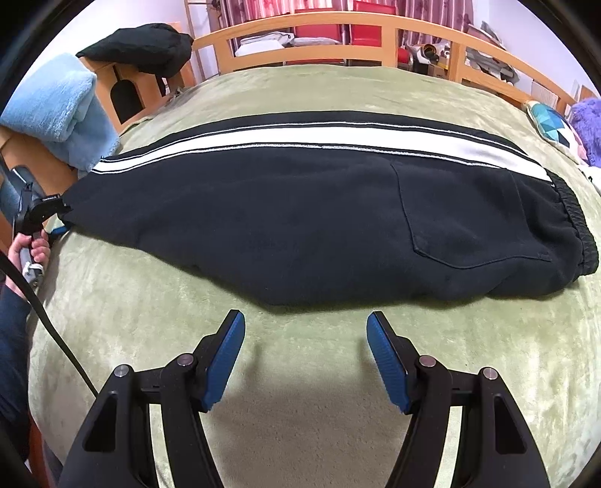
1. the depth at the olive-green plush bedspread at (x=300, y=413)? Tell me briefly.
The olive-green plush bedspread at (x=300, y=413) is at a depth of 12.7 cm.
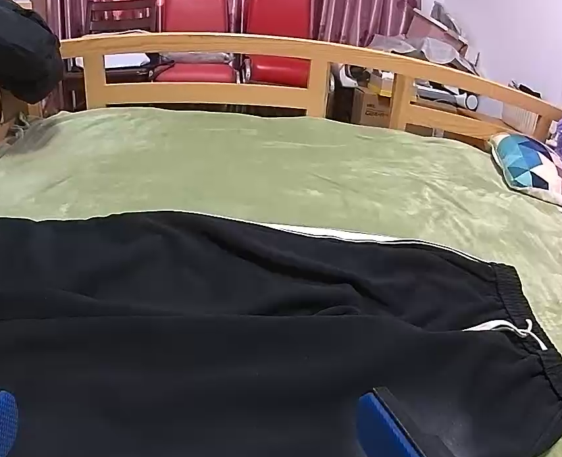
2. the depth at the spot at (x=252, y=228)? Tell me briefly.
The spot at (x=252, y=228) is at a depth of 60.9 cm.
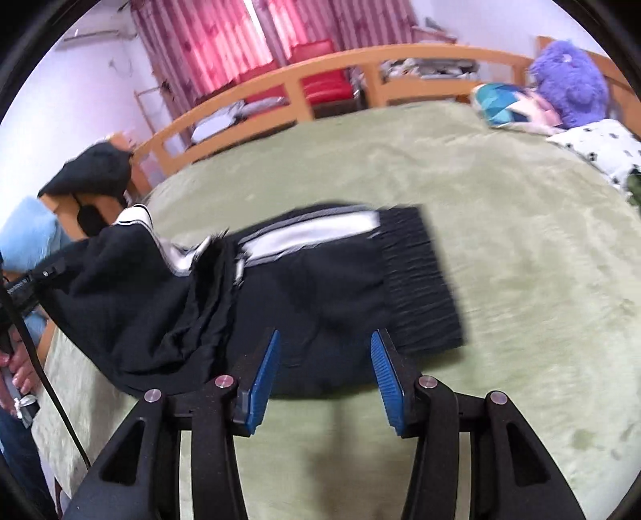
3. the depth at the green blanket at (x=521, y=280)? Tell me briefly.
The green blanket at (x=521, y=280) is at a depth of 21.0 cm.
